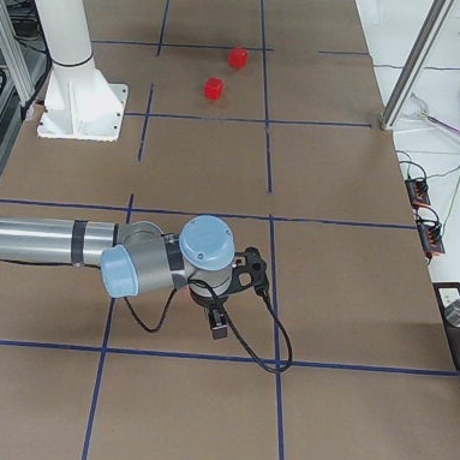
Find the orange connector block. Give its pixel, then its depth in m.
(417, 186), 1.387 m
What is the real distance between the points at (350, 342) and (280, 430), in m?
0.265
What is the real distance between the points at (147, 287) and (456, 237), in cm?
110.8
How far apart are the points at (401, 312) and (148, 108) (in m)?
0.989
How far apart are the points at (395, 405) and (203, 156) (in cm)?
83.5
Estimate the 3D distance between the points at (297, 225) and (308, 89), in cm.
59.8
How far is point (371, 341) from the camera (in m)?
1.037
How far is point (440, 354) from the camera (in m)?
1.018
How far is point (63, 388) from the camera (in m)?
0.975
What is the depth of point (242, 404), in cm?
95.7
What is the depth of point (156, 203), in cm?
126.7
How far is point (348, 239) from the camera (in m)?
1.199
